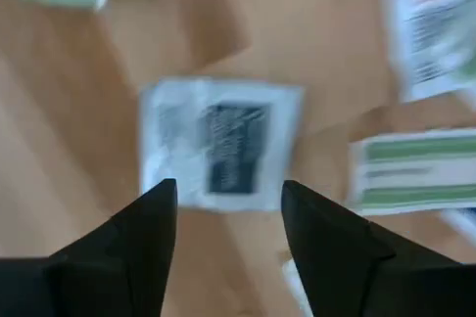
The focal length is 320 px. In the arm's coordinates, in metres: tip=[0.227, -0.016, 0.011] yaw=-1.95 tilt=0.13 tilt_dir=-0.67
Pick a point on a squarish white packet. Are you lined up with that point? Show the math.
Squarish white packet: pixel (220, 143)
Going straight down, the gripper lands at: (232, 184)
Gap right in the picture: about -0.004 m
Gap up in the picture: about 0.017 m
Picture right, in the arm's axes = (cos(yaw), sin(yaw)) = (cos(-1.95), sin(-1.95)) = (-0.370, -0.929)
Picture up, in the arm's axes = (-sin(yaw), cos(yaw)) = (0.929, -0.370)
Move = gap right * picture right + gap up * picture up = -0.004 * (-0.370, -0.929) + 0.017 * (0.929, -0.370) = (0.017, -0.003) m
New position = tip + move = (0.227, -0.016) + (0.017, -0.003) = (0.244, -0.019) m
Length of the move = sqrt(0.017^2 + (-0.003)^2) = 0.017 m
Lined up (within 0.02 m)? 0.017 < 0.02, so yes
